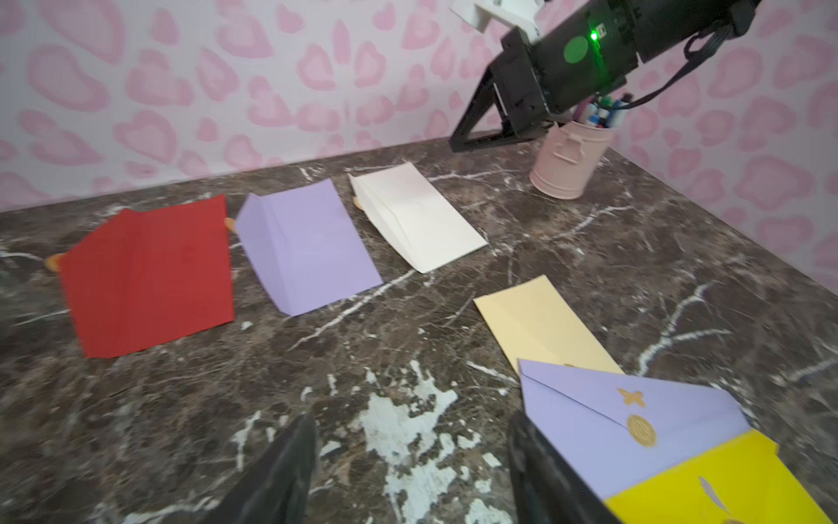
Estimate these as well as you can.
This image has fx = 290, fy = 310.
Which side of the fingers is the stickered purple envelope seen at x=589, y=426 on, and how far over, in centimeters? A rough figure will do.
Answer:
right 17 centimeters
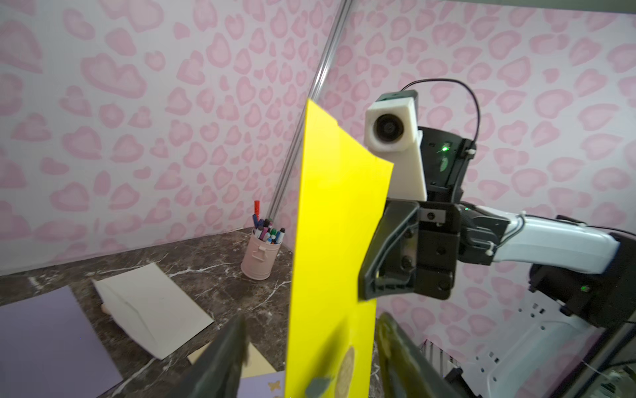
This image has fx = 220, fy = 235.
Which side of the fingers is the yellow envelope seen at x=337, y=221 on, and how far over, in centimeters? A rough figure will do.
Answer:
right 1 centimeter
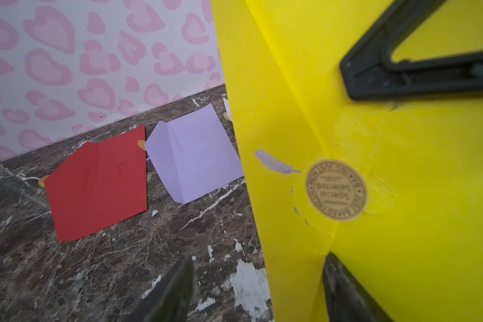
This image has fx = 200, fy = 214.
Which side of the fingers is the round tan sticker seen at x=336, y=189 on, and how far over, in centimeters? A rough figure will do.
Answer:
right 3 centimeters
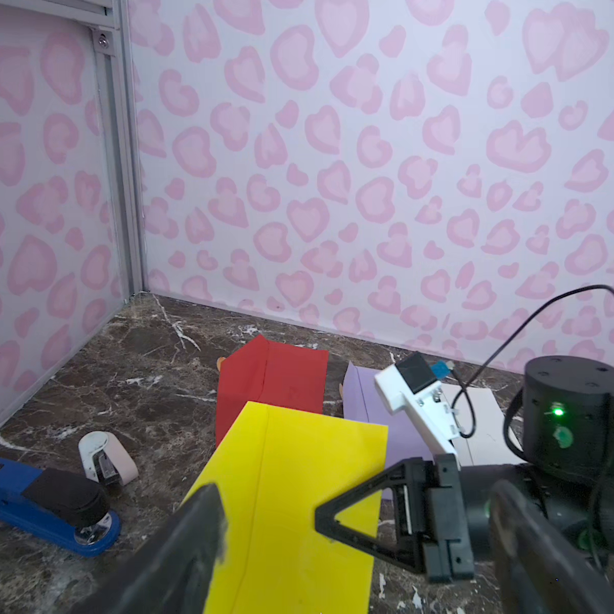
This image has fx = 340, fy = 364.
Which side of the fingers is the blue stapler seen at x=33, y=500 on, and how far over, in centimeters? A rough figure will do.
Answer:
left 27 centimeters
